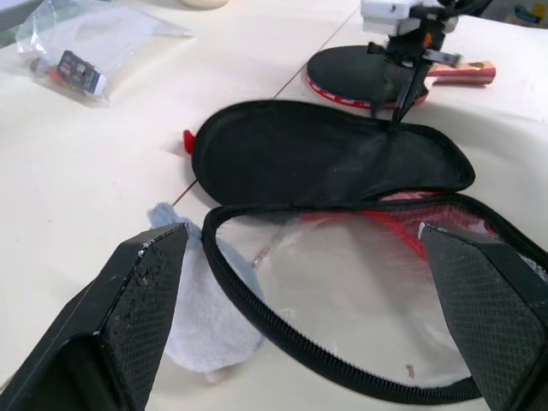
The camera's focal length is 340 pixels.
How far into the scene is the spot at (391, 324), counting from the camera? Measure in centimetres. 23.4
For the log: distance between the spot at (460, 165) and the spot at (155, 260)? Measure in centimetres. 33.6
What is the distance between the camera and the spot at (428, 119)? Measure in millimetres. 400
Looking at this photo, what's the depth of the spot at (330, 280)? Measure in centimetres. 25.4
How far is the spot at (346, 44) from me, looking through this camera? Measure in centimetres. 52.6
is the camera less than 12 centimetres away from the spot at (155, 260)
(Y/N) Y
